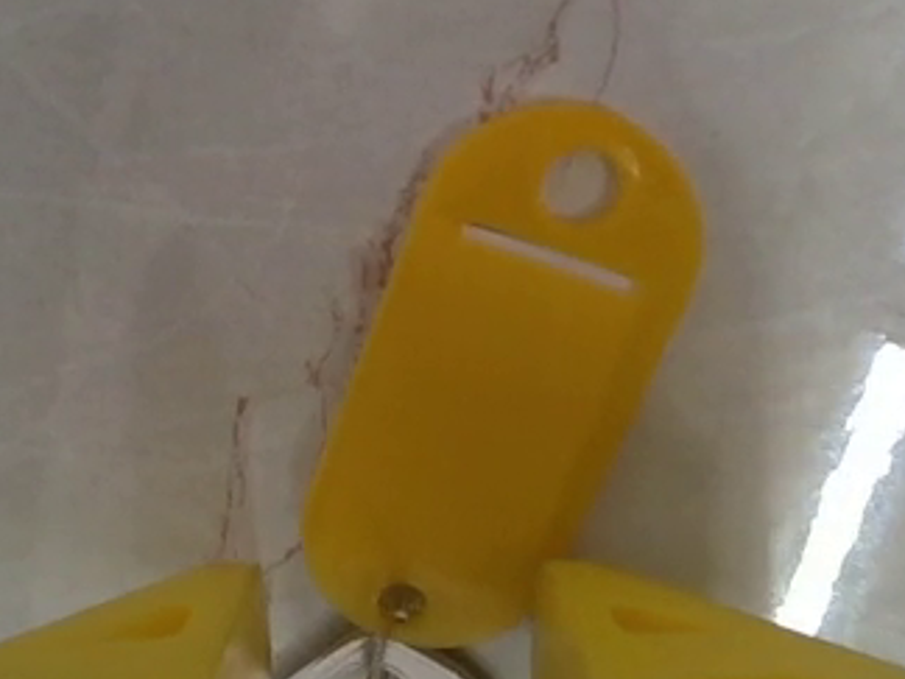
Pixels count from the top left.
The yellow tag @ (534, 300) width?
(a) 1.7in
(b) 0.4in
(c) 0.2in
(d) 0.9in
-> d
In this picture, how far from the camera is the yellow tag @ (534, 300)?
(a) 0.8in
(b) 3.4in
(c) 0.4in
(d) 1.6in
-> b
